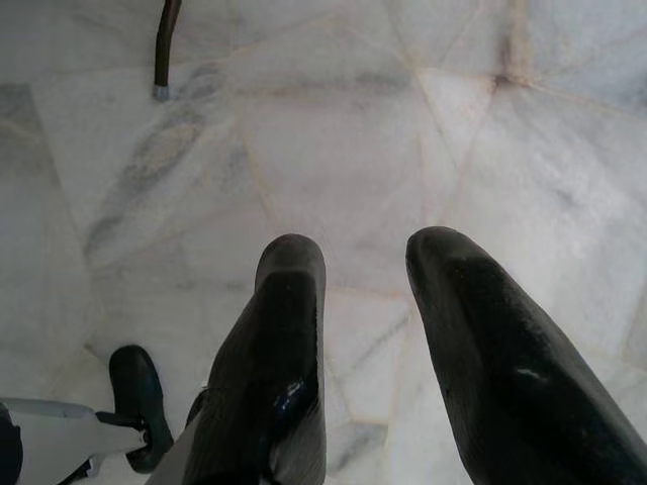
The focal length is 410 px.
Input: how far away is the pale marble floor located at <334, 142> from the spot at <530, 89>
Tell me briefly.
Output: 33.1 centimetres
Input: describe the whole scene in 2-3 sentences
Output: The camera looks past two glossy black fingers at a pale stone floor with grey veining and irregular joints. At lower left there's a rounded black object next to some white and black parts, and a thin dark rod-like piece with a greyish tip comes in from the top left. The middle of the floor is clear, and there's a brownish stain near the top right.
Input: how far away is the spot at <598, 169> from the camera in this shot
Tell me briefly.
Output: Maybe 64.5 centimetres.
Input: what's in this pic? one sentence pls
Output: Two shiny black gripper fingers pointing out over a pale marble floor, with a few partly visible objects at the left side.
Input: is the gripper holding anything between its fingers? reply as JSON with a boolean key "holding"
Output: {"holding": false}
